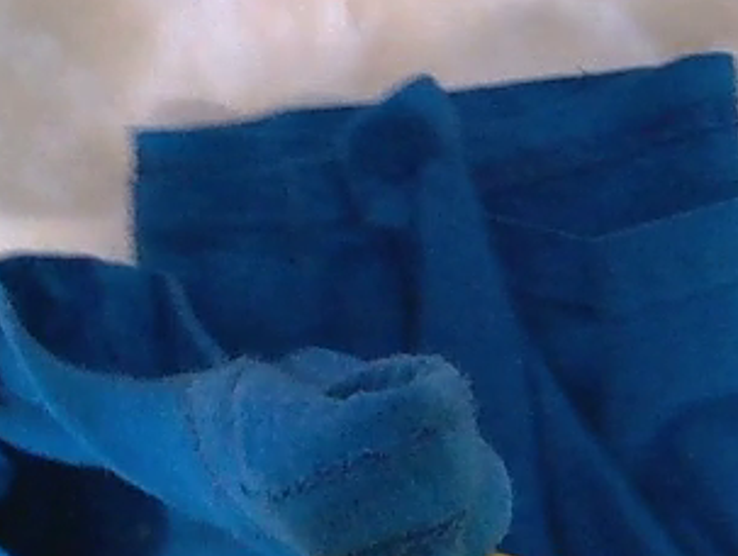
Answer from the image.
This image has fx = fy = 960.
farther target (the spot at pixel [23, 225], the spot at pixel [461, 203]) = the spot at pixel [23, 225]
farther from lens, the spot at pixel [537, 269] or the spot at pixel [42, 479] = the spot at pixel [42, 479]
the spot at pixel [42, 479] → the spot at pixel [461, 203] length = 13.8 cm
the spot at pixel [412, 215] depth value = 24.9 cm
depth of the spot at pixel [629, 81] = 22.9 cm
